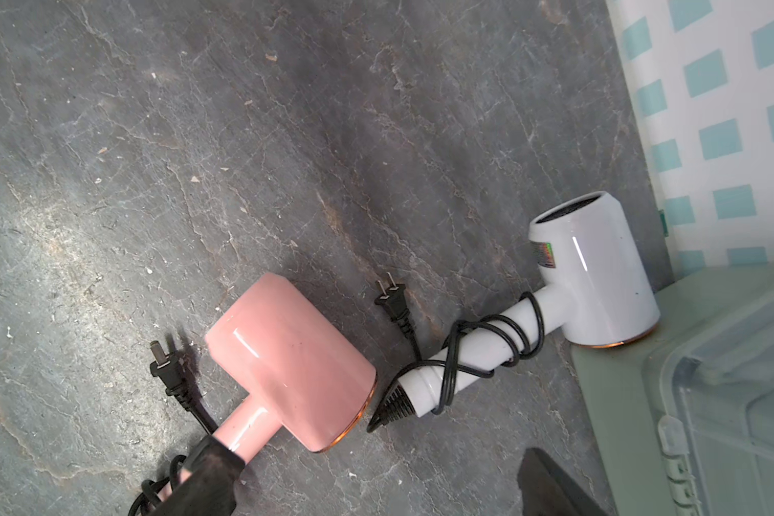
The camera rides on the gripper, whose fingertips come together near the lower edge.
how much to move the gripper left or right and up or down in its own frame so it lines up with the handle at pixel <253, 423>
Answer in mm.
84 left, then 104 down
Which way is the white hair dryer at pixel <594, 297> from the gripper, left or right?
right
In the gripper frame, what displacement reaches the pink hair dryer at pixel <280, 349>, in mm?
58 left, then 45 down, then 124 forward
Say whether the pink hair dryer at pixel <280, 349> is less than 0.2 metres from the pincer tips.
Yes.
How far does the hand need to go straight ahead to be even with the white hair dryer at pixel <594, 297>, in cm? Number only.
19.1
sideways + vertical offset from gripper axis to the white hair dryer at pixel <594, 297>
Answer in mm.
187 right, then 43 down
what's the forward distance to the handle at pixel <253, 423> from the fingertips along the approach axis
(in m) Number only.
0.120
